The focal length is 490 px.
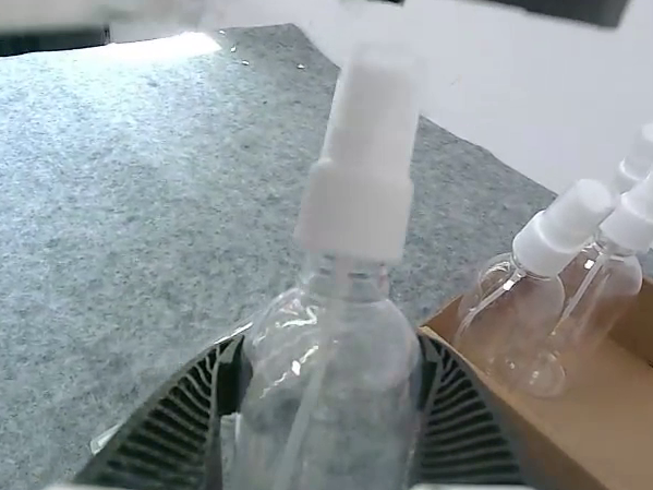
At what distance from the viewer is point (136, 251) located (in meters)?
0.31

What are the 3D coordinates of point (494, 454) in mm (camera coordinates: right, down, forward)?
(29, 36, 84)

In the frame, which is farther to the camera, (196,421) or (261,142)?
(261,142)

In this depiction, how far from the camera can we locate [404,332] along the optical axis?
0.11 m

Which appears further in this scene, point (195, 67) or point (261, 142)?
point (195, 67)

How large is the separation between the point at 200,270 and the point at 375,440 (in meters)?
0.22

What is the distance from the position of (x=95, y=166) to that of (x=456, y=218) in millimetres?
281

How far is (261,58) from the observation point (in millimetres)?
559

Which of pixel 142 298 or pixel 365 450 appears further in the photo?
pixel 142 298

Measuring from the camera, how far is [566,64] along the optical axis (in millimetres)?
429

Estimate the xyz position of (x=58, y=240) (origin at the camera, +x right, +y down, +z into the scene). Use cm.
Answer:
(-16.6, -0.3, 30.7)

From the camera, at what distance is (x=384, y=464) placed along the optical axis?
0.381ft

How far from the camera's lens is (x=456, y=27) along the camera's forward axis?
0.49 m

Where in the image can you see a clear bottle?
(329, 357)

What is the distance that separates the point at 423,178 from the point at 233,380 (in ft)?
1.17

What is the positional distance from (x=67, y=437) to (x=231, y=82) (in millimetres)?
377

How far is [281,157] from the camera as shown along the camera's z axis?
1.369 feet

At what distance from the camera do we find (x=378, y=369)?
4.27 inches
